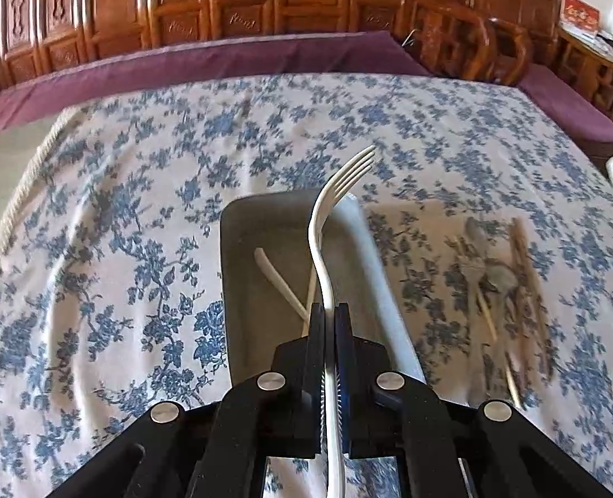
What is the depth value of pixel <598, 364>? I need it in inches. Pixel <598, 364> lies at roughly 9.9 in from the camera.
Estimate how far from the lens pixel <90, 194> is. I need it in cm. Seen from the camera, pixel <90, 194> lies at a depth of 36.3 cm.
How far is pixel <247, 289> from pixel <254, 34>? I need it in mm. A string stretched from pixel <247, 289> to pixel <254, 34> would measure 1071 mm.
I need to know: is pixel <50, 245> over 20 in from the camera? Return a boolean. false
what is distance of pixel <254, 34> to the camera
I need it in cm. The z-distance from the camera to pixel <254, 34> is 102.1 cm.
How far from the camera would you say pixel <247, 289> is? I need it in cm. The camera is separated from pixel <247, 289> by 30.1 cm.
